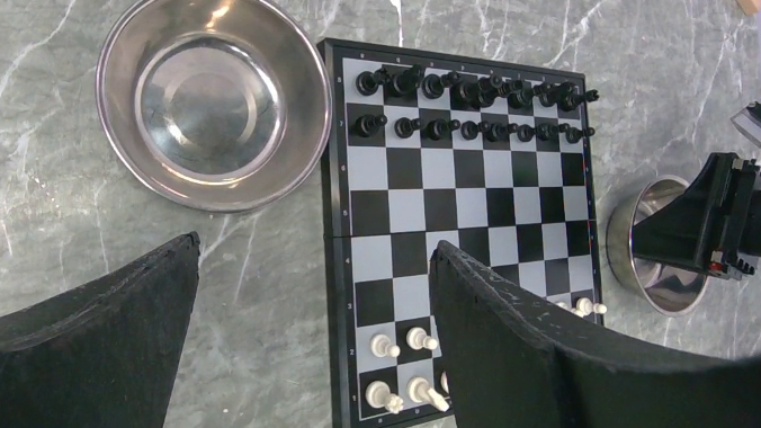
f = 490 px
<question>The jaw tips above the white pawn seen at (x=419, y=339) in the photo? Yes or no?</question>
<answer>Yes</answer>
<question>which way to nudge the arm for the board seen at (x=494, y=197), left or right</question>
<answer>Right</answer>
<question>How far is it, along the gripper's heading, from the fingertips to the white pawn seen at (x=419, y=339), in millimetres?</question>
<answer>60 millimetres</answer>
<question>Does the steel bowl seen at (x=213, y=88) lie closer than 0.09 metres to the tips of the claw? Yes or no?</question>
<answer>No</answer>
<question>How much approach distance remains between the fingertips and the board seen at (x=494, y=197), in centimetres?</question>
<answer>17.1 centimetres</answer>
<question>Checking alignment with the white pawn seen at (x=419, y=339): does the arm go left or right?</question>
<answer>Right</answer>
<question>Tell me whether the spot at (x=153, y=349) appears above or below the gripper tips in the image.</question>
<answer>Below</answer>
